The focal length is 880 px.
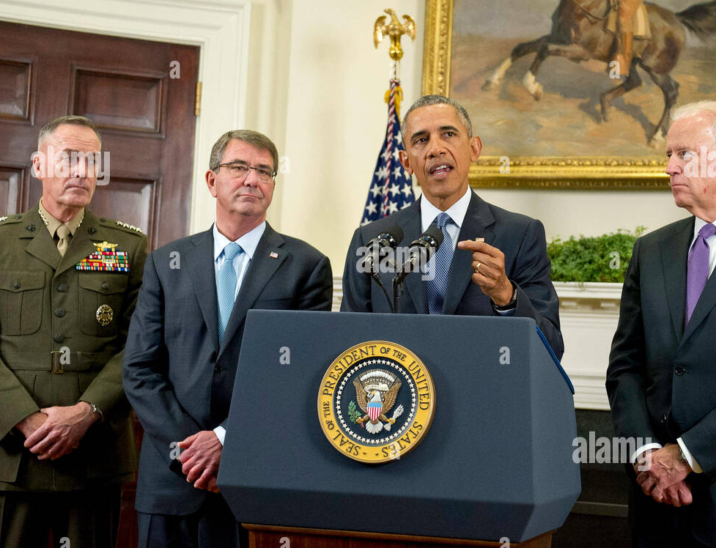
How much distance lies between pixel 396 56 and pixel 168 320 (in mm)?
2336

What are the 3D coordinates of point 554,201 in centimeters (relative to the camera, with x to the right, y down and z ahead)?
(99, -37, 440)

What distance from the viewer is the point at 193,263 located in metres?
2.48

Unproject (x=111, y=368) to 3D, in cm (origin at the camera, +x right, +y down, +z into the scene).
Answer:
(-76, 29, 275)

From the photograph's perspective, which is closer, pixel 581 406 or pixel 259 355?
pixel 259 355

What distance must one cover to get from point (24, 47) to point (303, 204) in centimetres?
154

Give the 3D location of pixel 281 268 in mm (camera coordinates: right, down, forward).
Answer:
(-218, -15, 2513)

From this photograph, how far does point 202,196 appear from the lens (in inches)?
178

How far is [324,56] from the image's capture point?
15.3 feet

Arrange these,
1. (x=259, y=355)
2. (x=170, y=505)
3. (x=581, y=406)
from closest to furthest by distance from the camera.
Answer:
(x=259, y=355) < (x=170, y=505) < (x=581, y=406)

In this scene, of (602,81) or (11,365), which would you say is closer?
(11,365)

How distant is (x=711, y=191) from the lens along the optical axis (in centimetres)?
222

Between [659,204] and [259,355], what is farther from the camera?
[659,204]

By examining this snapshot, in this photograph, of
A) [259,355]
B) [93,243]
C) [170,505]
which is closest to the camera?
[259,355]

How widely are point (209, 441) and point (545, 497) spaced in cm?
100

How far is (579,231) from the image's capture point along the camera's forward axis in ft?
14.3

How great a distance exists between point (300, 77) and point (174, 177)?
33.6 inches

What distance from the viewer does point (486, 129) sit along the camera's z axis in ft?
14.8

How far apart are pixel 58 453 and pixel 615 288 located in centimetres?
244

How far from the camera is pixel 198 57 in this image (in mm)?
4591

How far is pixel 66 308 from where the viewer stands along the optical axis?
280cm

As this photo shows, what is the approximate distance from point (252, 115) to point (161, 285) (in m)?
2.28

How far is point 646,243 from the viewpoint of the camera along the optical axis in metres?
2.42
